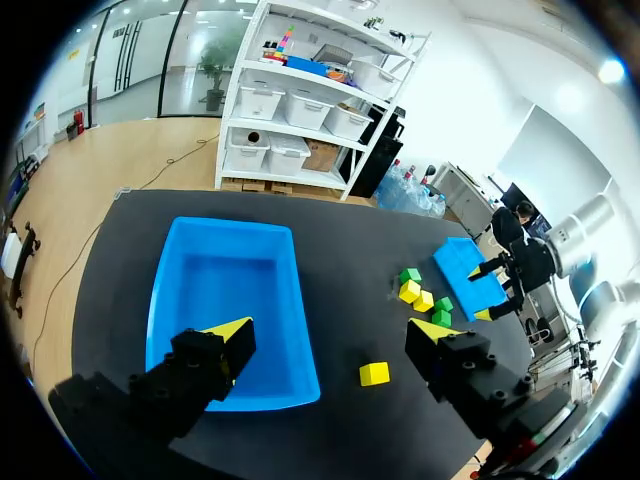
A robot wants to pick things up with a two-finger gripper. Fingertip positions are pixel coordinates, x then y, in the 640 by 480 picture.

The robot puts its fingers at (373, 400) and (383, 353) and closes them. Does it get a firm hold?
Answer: Yes

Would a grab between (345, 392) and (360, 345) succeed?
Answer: No

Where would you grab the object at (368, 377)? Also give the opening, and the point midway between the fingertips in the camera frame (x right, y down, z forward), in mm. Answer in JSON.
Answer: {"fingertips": [[361, 399], [379, 353]], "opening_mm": 80, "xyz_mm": [59, 187, 255]}

